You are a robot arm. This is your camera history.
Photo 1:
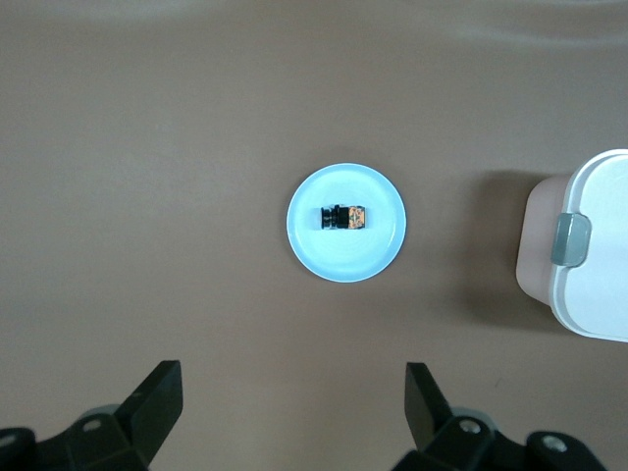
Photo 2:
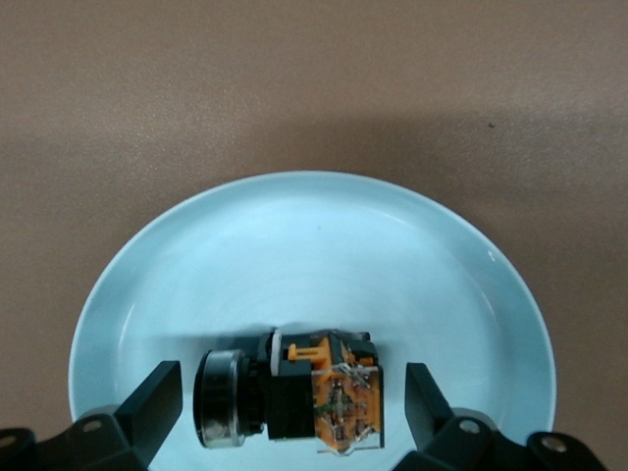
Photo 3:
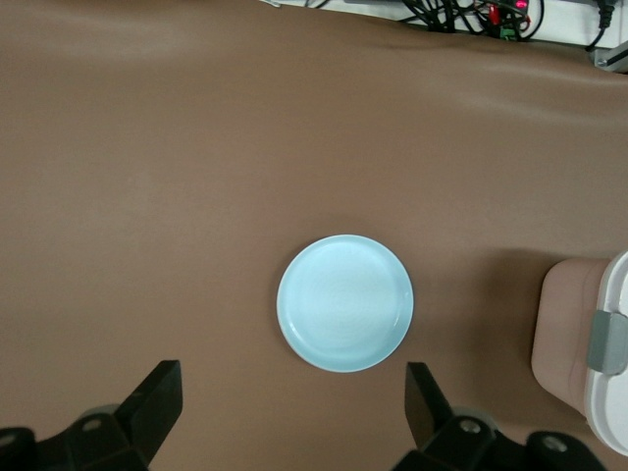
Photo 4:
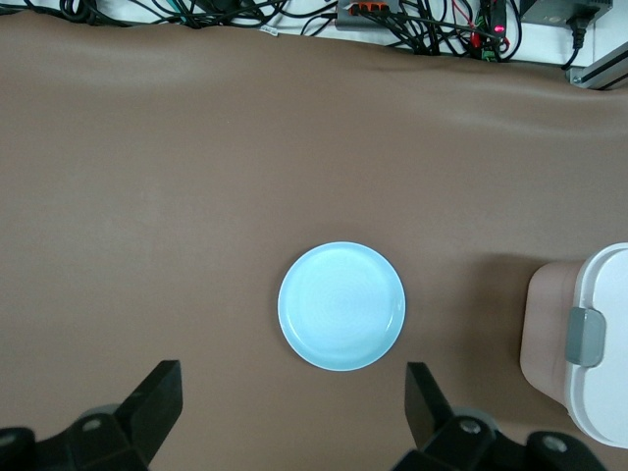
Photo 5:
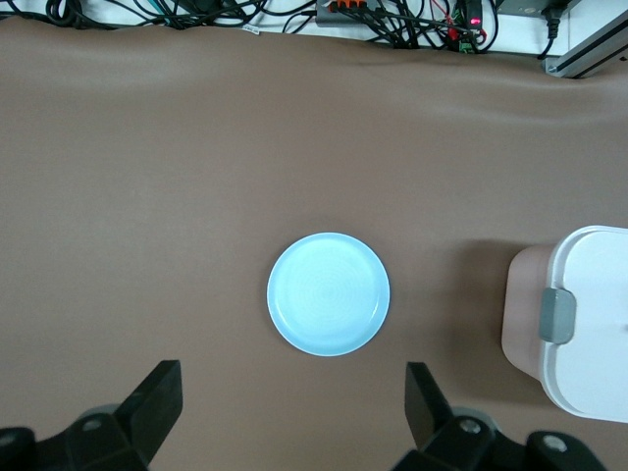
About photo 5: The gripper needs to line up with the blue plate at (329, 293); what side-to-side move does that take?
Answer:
Right 28 mm.
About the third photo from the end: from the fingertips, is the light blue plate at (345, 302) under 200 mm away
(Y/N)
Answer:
N.
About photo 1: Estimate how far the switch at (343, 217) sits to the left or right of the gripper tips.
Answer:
Right 51 mm.
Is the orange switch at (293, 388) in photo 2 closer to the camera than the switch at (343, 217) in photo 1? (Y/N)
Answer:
Y.
